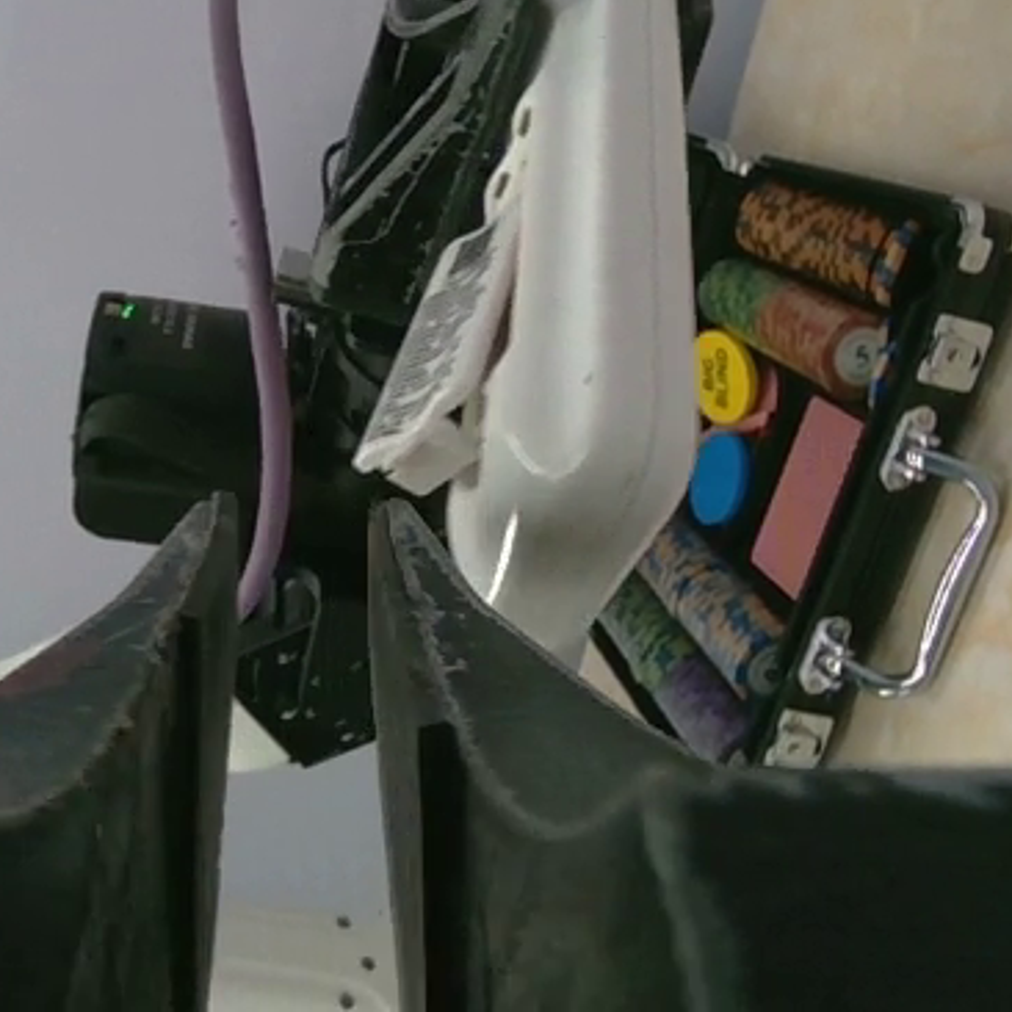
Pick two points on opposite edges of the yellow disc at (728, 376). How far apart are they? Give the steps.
Physical size ≈ 4.7 cm
Edge pixels: (728, 335), (728, 424)
Size in the image = 424 - 335 = 89 px
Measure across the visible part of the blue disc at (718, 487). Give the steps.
Physical size ≈ 4.8 cm
Edge pixels: (718, 435), (718, 523)
Size in the image = 523 - 435 = 88 px
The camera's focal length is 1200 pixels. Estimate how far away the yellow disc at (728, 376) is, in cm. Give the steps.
Distance = focal length × physical size / size in the image = 1200 × 4.7 / 89 = 63.4 cm
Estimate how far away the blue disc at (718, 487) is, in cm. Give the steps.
Distance = focal length × physical size / size in the image = 1200 × 4.8 / 88 = 65.5 cm
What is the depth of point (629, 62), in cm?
17.3
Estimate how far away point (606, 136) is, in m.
0.162
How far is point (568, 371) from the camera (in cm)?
13.8
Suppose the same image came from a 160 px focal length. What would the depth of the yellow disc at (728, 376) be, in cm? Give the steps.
Distance = focal length × physical size / size in the image = 160 × 4.7 / 89 = 8.4 cm
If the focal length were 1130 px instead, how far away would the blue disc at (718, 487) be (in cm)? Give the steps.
Distance = focal length × physical size / size in the image = 1130 × 4.8 / 88 = 61.6 cm
